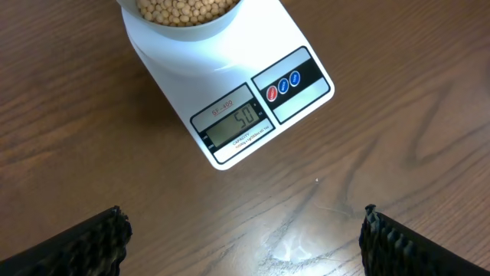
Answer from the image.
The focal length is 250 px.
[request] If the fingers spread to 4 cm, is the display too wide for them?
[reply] no
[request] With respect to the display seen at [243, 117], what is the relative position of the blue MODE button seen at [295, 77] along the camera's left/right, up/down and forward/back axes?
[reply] 5.3 cm to the right; 4.1 cm up; 0.7 cm forward
